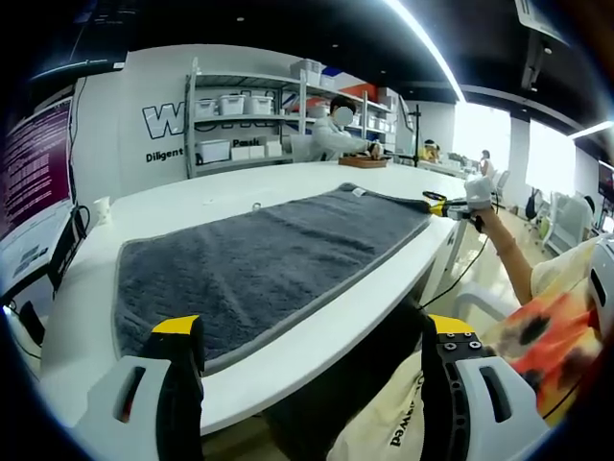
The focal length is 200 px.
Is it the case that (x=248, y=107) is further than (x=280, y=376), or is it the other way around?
(x=248, y=107)

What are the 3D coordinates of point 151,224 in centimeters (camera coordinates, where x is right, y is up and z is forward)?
(-42.7, 1.6, 42.1)

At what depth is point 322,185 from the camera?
786 mm

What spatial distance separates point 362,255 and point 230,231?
0.252m

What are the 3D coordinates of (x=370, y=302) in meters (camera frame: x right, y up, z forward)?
(0.074, -0.088, 0.233)

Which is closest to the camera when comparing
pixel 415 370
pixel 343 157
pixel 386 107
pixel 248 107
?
pixel 415 370

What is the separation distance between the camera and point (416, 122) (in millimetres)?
1820

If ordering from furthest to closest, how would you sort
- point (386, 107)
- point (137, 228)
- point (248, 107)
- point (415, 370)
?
1. point (386, 107)
2. point (248, 107)
3. point (137, 228)
4. point (415, 370)

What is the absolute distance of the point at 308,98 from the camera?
9.764ft

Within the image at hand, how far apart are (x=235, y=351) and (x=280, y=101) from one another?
3428mm

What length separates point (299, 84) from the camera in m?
2.335

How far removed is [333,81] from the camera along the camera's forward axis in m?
2.682

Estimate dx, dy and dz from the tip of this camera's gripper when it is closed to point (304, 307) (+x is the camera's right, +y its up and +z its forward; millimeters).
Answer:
(-5, -36, 92)

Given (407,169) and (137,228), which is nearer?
(137,228)

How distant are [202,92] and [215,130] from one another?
58.7cm

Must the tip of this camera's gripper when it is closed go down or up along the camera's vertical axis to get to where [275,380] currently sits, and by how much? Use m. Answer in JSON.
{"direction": "down", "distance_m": 0.079}

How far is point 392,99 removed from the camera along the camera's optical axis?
3.960 metres

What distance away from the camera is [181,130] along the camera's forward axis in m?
1.993

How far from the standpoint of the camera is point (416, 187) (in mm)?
874

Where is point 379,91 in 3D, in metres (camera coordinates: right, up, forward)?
(1.758, 3.557, 4.136)

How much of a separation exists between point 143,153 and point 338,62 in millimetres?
3739

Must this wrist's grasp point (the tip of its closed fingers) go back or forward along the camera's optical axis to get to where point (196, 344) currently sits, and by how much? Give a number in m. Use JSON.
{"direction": "back", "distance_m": 0.048}

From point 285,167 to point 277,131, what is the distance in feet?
6.877

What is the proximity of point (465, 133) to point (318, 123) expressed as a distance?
483.3 centimetres

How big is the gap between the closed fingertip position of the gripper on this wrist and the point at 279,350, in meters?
0.084

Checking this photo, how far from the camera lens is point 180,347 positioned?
0.065 m

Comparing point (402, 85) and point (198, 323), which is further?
point (402, 85)
